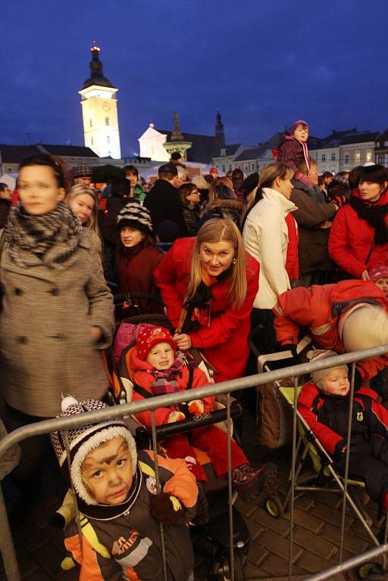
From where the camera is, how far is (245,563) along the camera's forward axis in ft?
8.91

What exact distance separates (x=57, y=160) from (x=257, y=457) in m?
2.94

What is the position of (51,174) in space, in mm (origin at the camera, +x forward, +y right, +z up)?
(2342, -781, 636)

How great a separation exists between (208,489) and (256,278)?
5.05ft

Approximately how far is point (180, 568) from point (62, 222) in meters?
1.91

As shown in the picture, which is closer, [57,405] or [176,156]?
[57,405]

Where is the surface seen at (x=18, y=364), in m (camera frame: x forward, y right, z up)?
(2.49, -1.02, -0.43)

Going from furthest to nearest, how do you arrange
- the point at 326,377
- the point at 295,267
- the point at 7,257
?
1. the point at 295,267
2. the point at 326,377
3. the point at 7,257

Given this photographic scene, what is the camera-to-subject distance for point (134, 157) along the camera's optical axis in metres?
75.8

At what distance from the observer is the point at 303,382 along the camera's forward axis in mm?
3182

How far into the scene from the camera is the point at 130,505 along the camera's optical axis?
6.57ft

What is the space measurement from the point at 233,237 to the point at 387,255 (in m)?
2.51

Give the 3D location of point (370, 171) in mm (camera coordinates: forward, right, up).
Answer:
(4527, 1870, 1261)

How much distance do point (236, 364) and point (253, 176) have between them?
10.3ft

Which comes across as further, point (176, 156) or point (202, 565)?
point (176, 156)

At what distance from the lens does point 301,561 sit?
274 centimetres

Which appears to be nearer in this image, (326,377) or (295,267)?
(326,377)

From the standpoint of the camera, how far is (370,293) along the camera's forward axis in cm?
290

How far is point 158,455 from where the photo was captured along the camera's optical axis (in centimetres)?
224

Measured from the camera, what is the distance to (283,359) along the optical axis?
315 centimetres

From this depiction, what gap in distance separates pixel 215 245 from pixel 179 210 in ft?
9.69

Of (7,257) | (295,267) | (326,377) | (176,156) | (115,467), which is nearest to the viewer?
(115,467)

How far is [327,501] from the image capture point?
3287mm
